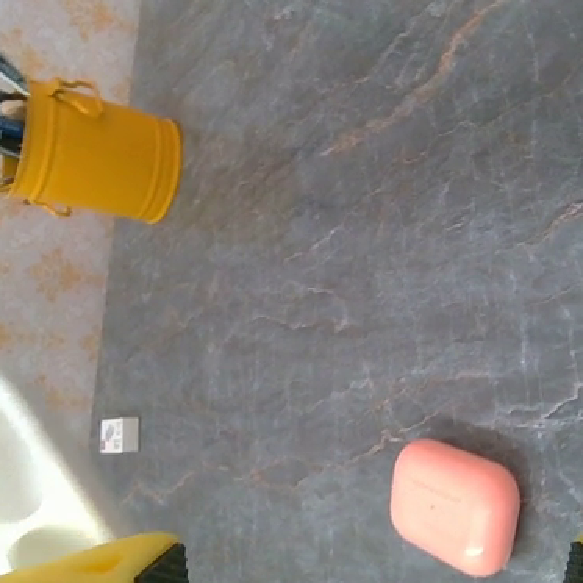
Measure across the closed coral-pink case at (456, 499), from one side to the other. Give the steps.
Actual span ≈ 4.5 cm
Edges: (435, 557), (473, 453)
Span in pixels = √((473 − 435)² + (557 − 453)²) = 111 px
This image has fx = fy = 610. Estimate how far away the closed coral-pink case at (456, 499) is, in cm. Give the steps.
Distance from the camera = focal length × actual span ÷ span in pixels = 610 × 4.5 ÷ 111 = 24.7 cm
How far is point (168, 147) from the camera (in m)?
0.50
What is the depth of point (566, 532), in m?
0.22
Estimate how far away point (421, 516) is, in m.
0.25
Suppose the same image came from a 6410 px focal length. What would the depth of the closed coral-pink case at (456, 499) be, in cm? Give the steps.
Distance from the camera = focal length × actual span ÷ span in pixels = 6410 × 4.5 ÷ 111 = 259.9 cm
